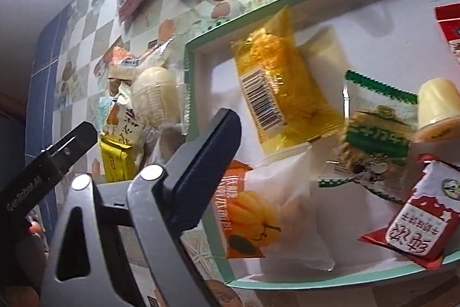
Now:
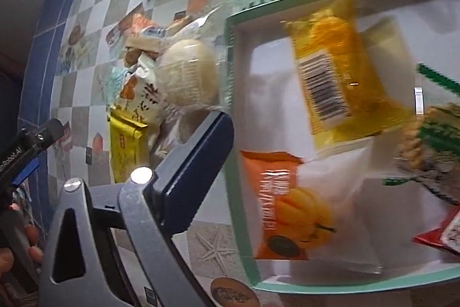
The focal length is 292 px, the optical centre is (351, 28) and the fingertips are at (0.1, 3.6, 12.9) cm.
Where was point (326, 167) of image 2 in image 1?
[269, 172]
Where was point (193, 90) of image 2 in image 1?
[158, 111]
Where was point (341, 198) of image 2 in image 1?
[284, 200]
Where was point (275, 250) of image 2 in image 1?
[237, 249]
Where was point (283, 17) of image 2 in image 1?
[232, 38]
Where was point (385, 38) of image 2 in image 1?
[325, 48]
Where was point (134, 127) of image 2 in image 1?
[120, 149]
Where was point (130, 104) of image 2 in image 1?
[116, 129]
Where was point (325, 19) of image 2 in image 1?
[260, 37]
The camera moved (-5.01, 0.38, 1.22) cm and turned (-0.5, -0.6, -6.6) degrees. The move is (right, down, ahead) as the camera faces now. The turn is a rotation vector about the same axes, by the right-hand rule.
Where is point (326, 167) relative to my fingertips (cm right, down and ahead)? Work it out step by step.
Match in image 1: (269, 172)
Lens distortion: too large to triangulate
Depth by eye ≈ 16.6 cm
Right of the camera ≈ -1.6 cm
Down from the camera ≈ 8.6 cm
Offset = (right, down, depth) - fingertips = (-1.6, 8.6, 16.6) - (0.1, 3.6, 12.9) = (-1.7, 5.0, 3.7) cm
Is that point where the fingertips would close? no
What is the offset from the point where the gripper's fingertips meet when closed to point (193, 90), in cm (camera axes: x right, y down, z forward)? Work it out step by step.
Match in image 1: (158, 111)
Lens distortion: too large to triangulate
Depth by eye ≈ 19.4 cm
Right of the camera ≈ -12.0 cm
Down from the camera ≈ 4.7 cm
Offset = (right, down, depth) - fingertips = (-12.0, 4.7, 19.4) - (0.1, 3.6, 12.9) = (-12.1, 1.1, 6.5) cm
Is that point where the fingertips would close? no
